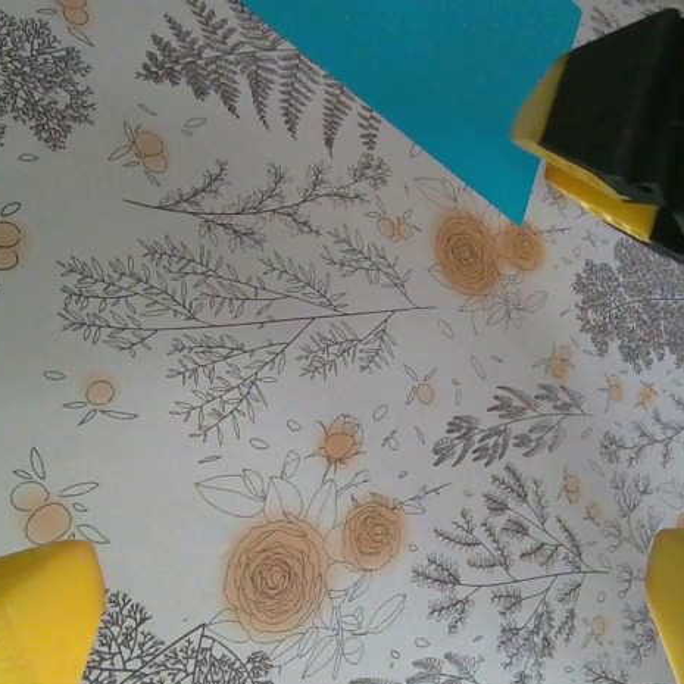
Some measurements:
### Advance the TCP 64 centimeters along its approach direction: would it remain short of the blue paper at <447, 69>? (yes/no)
No.

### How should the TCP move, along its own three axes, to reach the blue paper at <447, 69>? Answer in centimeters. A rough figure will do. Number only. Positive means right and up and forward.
[4, 8, 27]

